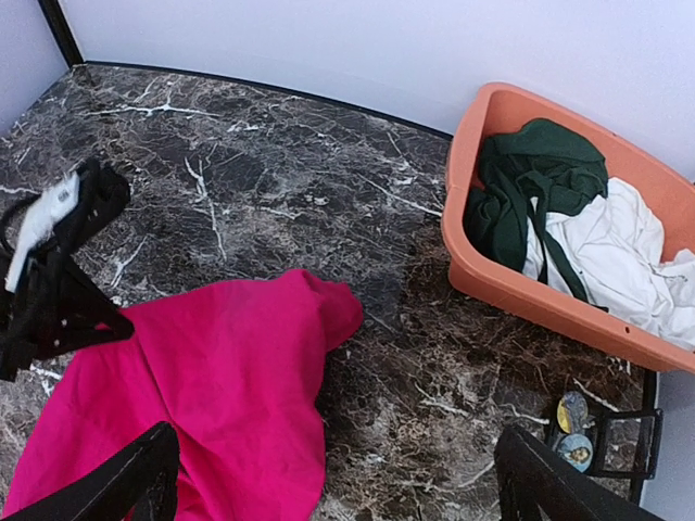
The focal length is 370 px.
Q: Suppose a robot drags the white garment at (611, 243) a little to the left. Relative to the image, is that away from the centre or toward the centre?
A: Toward the centre.
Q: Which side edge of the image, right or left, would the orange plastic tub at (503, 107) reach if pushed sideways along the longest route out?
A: Left.
